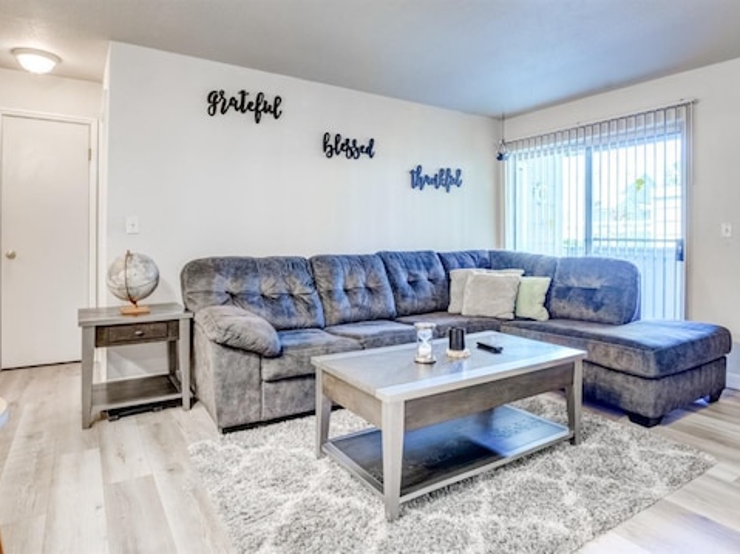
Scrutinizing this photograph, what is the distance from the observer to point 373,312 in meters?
3.79

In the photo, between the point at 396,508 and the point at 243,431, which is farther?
the point at 243,431

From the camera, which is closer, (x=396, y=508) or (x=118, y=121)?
(x=396, y=508)

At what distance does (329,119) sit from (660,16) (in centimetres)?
243

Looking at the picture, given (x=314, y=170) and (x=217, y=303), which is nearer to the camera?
(x=217, y=303)

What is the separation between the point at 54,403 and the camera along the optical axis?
3273mm

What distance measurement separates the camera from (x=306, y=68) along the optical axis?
12.2ft

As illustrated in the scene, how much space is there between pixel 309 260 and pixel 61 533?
7.78 feet

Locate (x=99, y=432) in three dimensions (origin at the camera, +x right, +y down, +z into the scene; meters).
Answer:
(-1.48, 0.86, 2.77)

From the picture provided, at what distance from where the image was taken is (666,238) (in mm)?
3829

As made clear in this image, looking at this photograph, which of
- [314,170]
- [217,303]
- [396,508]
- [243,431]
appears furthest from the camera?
[314,170]

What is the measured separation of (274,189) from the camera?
3927 millimetres

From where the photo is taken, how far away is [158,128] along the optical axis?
3466mm

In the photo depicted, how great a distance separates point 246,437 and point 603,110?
3.88m

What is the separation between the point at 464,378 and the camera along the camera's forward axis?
204cm

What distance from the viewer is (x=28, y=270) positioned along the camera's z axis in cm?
417

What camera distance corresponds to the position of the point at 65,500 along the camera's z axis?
2.05 m

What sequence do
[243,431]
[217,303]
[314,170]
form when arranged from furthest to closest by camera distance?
[314,170] → [217,303] → [243,431]

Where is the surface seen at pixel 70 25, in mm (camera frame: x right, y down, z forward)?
(-1797, -1513, 3029)

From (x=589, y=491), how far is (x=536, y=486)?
21 cm

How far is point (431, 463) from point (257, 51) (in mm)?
2868

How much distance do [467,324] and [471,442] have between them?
1.41 meters

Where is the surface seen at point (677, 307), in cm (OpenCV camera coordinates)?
(239, 24, 377)
